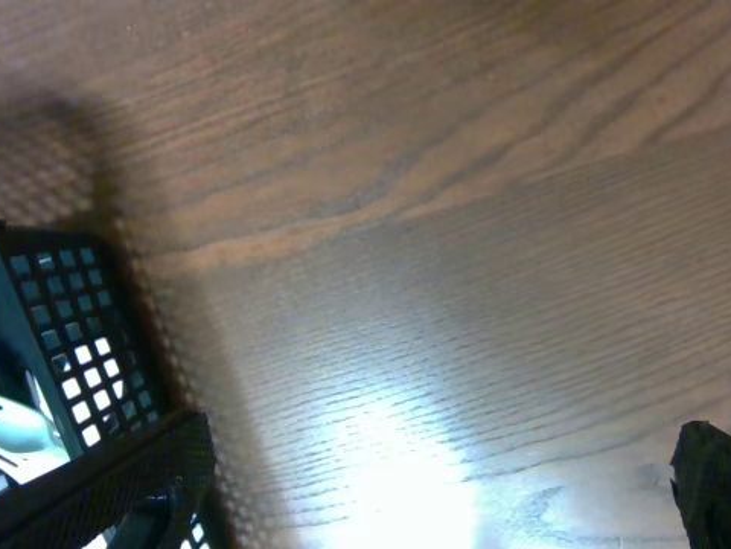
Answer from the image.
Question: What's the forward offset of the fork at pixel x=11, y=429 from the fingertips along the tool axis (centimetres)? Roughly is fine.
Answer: About 14 centimetres.

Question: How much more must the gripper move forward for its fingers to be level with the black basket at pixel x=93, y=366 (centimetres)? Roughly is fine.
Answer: Roughly 13 centimetres ahead of the tips.

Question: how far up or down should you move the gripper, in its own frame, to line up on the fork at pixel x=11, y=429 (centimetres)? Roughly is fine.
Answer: The up/down offset of the fork at pixel x=11, y=429 from the tool axis, in the gripper's frame, is 13 centimetres down.

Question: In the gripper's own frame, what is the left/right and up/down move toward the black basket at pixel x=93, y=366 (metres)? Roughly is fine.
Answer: You'd move 0.17 metres to the left and 0.07 metres down.

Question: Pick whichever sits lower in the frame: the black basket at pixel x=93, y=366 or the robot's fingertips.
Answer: In the frame, the robot's fingertips appear lower than the black basket at pixel x=93, y=366.

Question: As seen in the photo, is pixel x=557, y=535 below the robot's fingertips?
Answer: Yes.

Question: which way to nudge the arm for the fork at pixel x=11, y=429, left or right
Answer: Pretty sure it's left.

